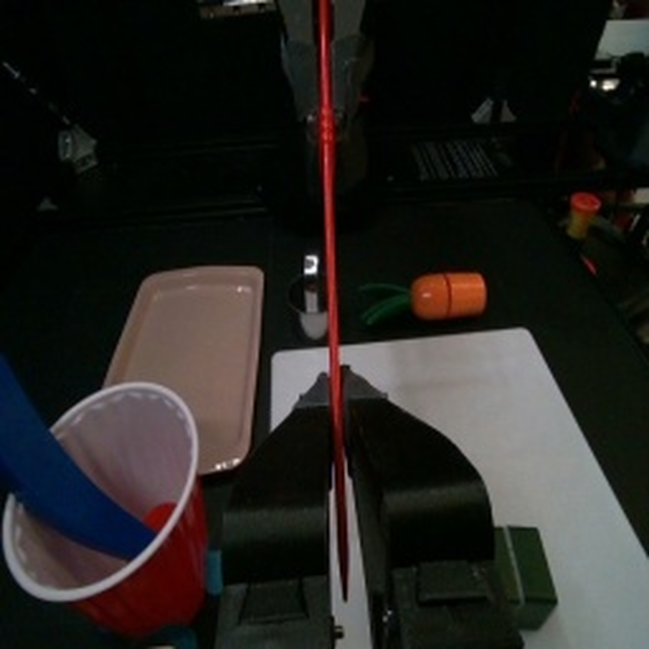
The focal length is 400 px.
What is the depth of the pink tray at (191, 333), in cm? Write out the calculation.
Real size ≈ 14.1 cm
Edge pixels: (113, 361), (255, 372)
Size in pixels = √((255 - 113)² + (372 - 361)²) = 142 px
Depth = focal length · real size / size in pixels = 400 · 14.1 / 142 = 39.7 cm
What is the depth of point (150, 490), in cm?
27.1
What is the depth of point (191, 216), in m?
0.550
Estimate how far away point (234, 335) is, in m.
0.420
